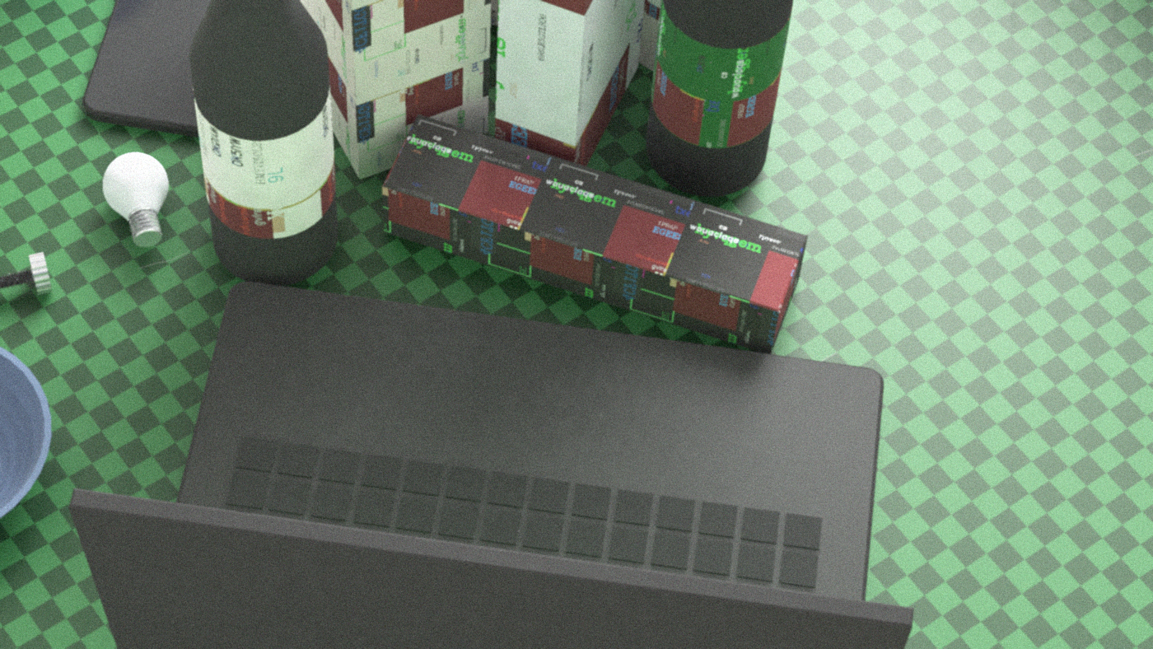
the bulb at x=137, y=194 z distance from camera	1.251 m
the box at x=593, y=233 camera distance	1.234 m
the laptop at x=502, y=478 distance from lens	1.191 m
pixel x=777, y=456 camera depth	1.204 m
less depth (pixel x=699, y=339 vs pixel x=328, y=632)	pixel x=328, y=632
pixel x=299, y=97 distance from lens	1.145 m
depth to pixel x=1144, y=325	1.266 m
